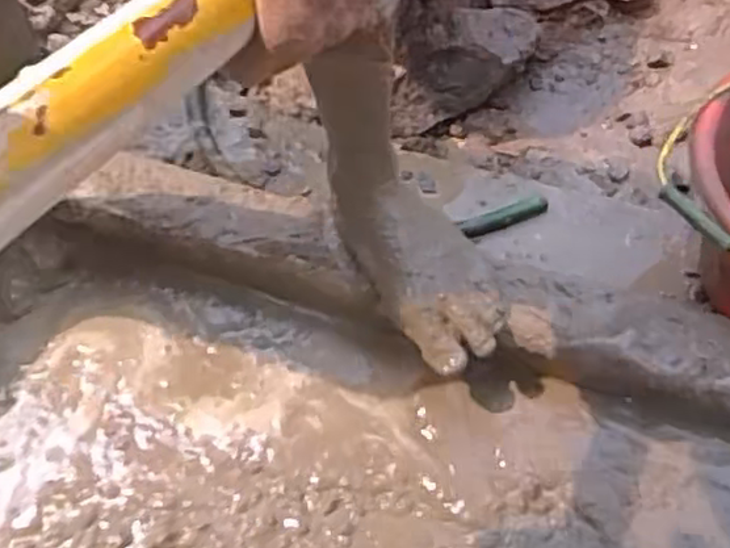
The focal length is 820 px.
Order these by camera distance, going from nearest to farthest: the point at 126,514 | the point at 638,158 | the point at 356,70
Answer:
the point at 356,70 → the point at 126,514 → the point at 638,158

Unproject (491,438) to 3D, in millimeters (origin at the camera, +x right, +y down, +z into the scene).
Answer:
(108, 137, 690)

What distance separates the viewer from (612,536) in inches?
25.05

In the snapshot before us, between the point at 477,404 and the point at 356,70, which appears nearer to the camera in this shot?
the point at 356,70

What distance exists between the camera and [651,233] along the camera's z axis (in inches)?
33.97

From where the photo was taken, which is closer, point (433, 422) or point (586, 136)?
point (433, 422)

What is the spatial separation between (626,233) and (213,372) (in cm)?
44.0

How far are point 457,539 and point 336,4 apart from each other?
44.1 cm

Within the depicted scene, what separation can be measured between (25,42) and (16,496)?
487 mm

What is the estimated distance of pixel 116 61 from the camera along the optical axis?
0.329 metres

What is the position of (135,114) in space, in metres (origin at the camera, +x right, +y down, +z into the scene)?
(-0.088, -0.064, 0.341)

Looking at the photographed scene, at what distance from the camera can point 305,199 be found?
29.44 inches

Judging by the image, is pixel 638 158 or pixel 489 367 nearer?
pixel 489 367

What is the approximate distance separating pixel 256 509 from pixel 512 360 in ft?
0.768

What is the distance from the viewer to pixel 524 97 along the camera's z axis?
3.273ft

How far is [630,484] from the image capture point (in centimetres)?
65.1

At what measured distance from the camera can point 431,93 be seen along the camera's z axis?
97.5 centimetres

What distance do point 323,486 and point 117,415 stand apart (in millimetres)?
182

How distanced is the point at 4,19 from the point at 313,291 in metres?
0.454

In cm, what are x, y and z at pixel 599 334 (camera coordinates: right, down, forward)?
(19.5, 5.0, 66.5)

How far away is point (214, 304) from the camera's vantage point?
0.770 m

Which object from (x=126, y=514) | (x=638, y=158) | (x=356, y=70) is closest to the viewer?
(x=356, y=70)

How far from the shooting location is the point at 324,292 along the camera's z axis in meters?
0.720
